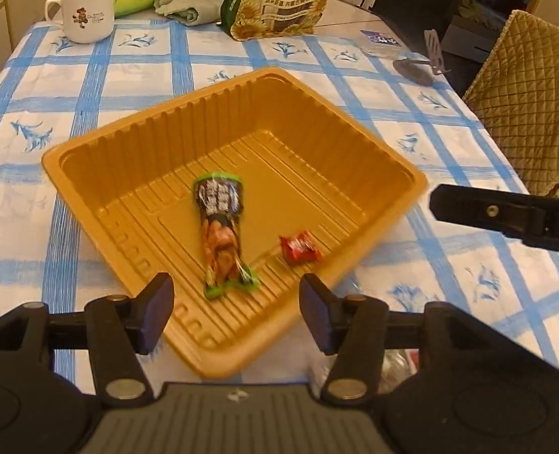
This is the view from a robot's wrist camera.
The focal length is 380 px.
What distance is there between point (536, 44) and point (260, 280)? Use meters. 0.983
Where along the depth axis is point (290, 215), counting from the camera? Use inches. 14.0
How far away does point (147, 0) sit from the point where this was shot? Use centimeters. 53.4
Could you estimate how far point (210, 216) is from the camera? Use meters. 0.302
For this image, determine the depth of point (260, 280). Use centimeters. 30.5
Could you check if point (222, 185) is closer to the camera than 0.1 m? no
